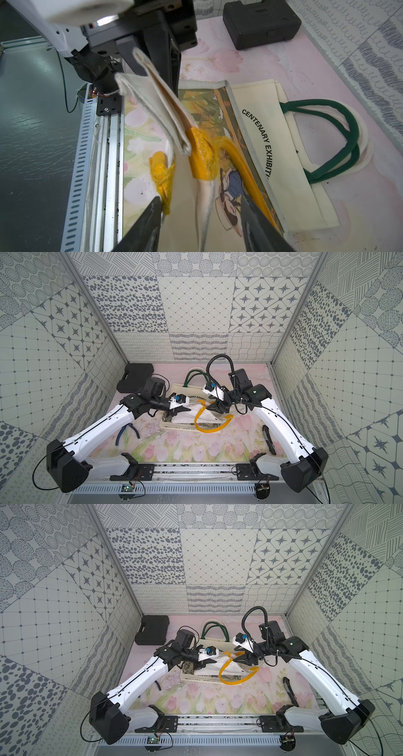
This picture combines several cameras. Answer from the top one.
By how much should the gripper move forward to bring its tips level with the big bag at (283, 142)?
A. 26 cm B. 10 cm C. 16 cm D. 7 cm
-> A.
How far to the side of the end effector does the big bag at (283, 142) lie?
A. 22 cm right B. 22 cm left
-> A.
